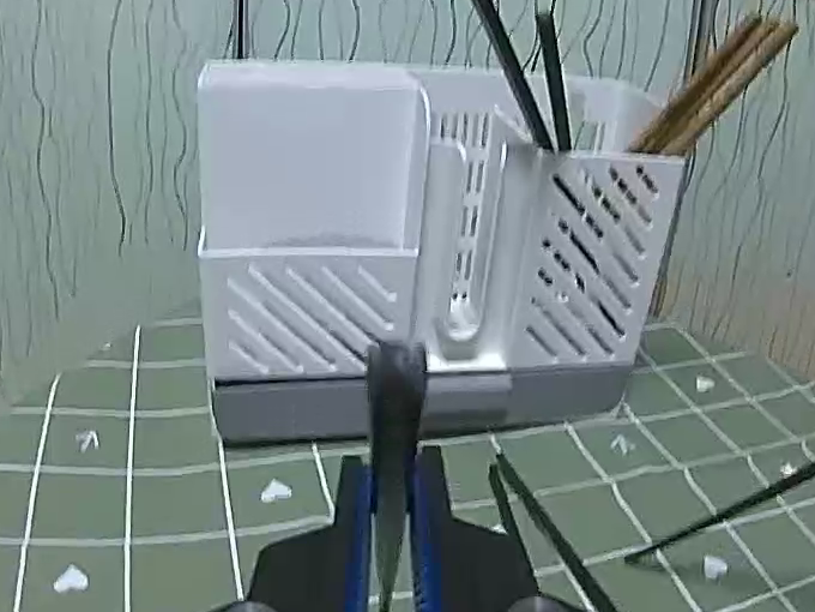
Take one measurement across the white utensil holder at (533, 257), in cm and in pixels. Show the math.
Real size ≈ 16.5 cm
Opposite edges: (442, 70), (442, 374)
Size in the image = 374 − 70 = 304 px
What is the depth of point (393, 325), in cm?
36.7
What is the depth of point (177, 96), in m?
0.69
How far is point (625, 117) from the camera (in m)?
0.40
